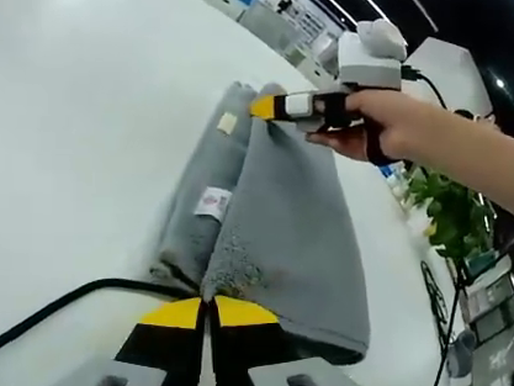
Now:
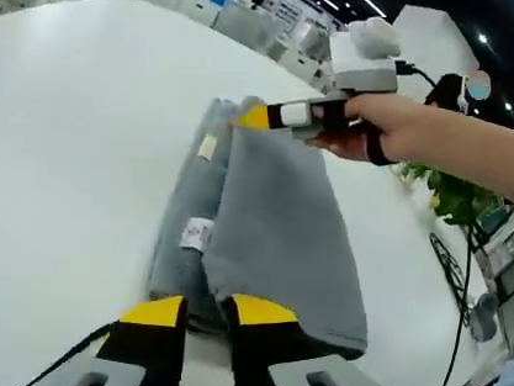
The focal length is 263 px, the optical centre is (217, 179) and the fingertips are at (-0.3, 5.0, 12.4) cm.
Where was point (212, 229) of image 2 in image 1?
[230, 201]
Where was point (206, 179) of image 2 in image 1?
[224, 153]
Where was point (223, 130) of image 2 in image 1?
[243, 111]
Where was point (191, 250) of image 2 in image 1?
[208, 219]
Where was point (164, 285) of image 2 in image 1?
[177, 250]
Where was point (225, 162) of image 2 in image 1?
[244, 141]
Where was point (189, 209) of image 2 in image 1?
[206, 178]
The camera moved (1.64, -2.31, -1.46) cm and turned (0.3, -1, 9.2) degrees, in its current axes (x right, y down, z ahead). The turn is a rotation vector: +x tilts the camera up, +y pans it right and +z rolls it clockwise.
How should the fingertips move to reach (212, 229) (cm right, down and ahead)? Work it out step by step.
Same point in image 1: (230, 201)
Lens distortion: small
Corrected for the turn = (230, 201) rotated by (-0.3, 1, -9.2) degrees = (238, 200)
Parallax in y = 200 - 229 = -29 px
Pixels from centre = 200 - 179 = 21 px
Depth = (focal length * move down - pixels from centre * move ahead) / parallax = (263 * (-2.31) - 21 * (-1.46)) / (-29) = (-607.53 - (-30.66)) / (-29) = -576.87 / (-29) = 19.9 cm
Right of the camera = (x - centre x) * depth / focal length = (212 - 217) * 19.9 / 263 = -0.4 cm
Down from the camera = (y - centre y) * depth / focal length = (229 - 179) * 19.9 / 263 = 3.8 cm
Offset = (right, down, depth) - fingertips = (-0.4, 3.8, 19.9) - (-0.3, 5.0, 12.4) = (-0.1, -1.2, 7.5) cm
Between the fingers? no
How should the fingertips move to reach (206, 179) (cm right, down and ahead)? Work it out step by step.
Same point in image 1: (224, 153)
Lens distortion: small
Corrected for the turn = (224, 153) rotated by (-0.3, 1, -9.2) degrees = (224, 153)
Parallax in y = 153 - 179 = -26 px
Pixels from centre = 153 - 179 = -26 px
Depth = (focal length * move down - pixels from centre * move ahead) / parallax = (263 * (-2.31) - (-26) * (-1.46)) / (-26) = (-607.53 - 37.96) / (-26) = -645.49 / (-26) = 24.8 cm
Right of the camera = (x - centre x) * depth / focal length = (206 - 217) * 24.8 / 263 = -1.0 cm
Down from the camera = (y - centre y) * depth / focal length = (179 - 179) * 24.8 / 263 = 0.0 cm
Offset = (right, down, depth) - fingertips = (-1.0, 0.0, 24.8) - (-0.3, 5.0, 12.4) = (-0.7, -5.0, 12.4) cm
Between the fingers? no
